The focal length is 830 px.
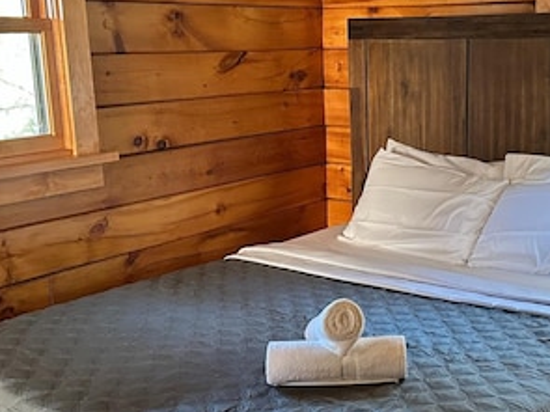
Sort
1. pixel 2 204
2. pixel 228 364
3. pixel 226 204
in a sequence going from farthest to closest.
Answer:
pixel 226 204, pixel 2 204, pixel 228 364

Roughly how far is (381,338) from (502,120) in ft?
5.25

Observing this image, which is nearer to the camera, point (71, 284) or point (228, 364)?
point (228, 364)

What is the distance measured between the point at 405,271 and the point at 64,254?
118 cm

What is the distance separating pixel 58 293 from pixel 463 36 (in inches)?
71.1

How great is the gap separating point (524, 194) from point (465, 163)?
0.43 m

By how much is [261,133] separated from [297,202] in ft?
1.35

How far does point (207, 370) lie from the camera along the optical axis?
2000 mm

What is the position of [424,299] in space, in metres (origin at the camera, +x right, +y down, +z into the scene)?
(0.45, 0.28, 2.49)

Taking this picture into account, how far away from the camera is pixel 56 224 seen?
2.97 meters

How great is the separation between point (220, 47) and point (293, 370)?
75.7 inches

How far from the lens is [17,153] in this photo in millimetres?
2881

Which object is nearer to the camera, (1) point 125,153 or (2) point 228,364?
(2) point 228,364

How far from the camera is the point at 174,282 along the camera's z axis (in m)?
2.80

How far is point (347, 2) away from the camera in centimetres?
381

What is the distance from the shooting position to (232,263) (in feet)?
9.95

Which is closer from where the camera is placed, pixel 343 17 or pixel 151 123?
pixel 151 123

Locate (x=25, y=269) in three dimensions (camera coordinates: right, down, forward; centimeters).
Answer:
(-82, 21, 289)

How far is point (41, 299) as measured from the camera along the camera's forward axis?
9.72 ft

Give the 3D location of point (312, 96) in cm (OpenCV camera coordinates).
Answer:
(18, -52, 394)

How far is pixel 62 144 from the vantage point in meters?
3.00

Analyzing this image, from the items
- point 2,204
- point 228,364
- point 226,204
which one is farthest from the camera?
point 226,204

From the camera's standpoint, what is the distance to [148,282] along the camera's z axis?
2.82 m
